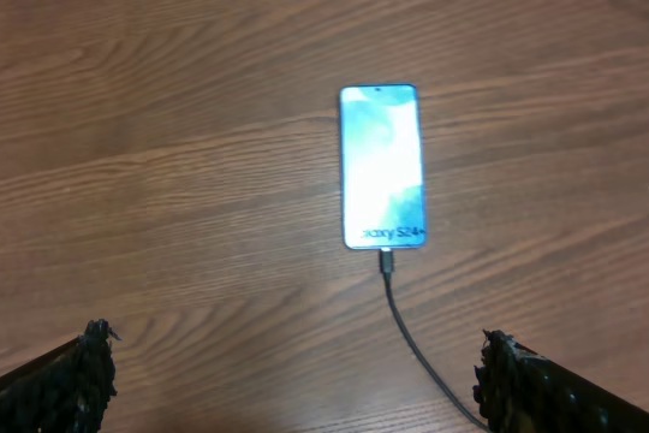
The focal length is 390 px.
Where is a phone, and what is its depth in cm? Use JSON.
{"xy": [381, 158], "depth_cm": 37.0}
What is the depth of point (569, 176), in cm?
37.1
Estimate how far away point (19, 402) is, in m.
0.066
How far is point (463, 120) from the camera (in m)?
0.381
